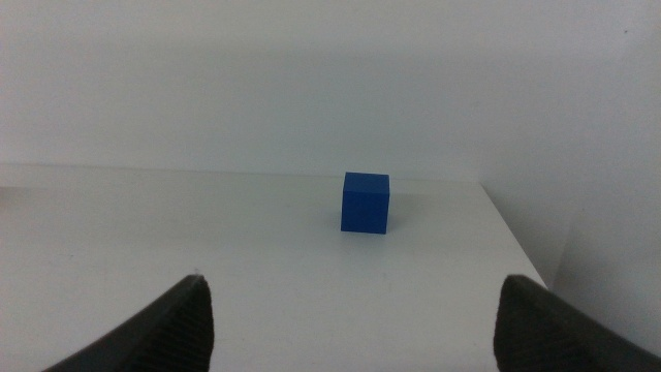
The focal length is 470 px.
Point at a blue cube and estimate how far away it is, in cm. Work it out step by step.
Pixel: (366, 192)
Edge pixels: (363, 231), (367, 173)
Span in pixels = sqrt((367 - 363)^2 + (231 - 173)^2) = 58 px
Real span: about 6.6 cm
Depth = focal length * real span / span in pixels = 470 * 6.6 / 58 = 53.5 cm
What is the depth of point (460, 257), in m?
0.480
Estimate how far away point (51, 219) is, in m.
0.523
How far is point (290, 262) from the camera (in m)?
0.460
